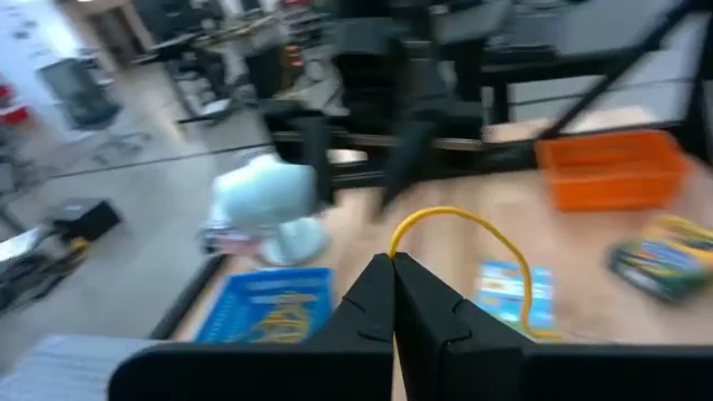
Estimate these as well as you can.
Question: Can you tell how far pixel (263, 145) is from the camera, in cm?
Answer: 344.3 centimetres.

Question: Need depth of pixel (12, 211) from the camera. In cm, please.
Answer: 350.5 centimetres.

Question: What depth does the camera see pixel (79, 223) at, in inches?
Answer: 105.2 inches.

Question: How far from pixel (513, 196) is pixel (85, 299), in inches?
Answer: 102.1 inches.

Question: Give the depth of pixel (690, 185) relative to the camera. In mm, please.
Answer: 479 millimetres.

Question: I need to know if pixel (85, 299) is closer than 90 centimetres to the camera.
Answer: No.

